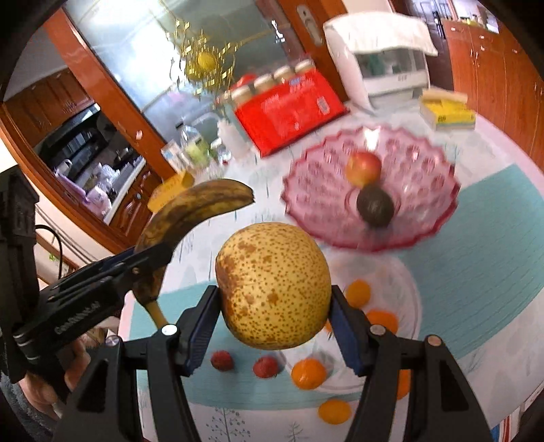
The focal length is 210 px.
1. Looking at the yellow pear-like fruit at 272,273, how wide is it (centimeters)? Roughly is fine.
6 centimeters
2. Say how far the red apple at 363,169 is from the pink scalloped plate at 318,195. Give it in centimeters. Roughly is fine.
9 centimeters
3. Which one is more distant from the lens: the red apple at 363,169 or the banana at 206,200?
The red apple
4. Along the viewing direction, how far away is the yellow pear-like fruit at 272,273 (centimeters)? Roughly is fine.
9 centimeters
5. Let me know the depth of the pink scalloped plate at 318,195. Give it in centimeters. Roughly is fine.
34 centimeters
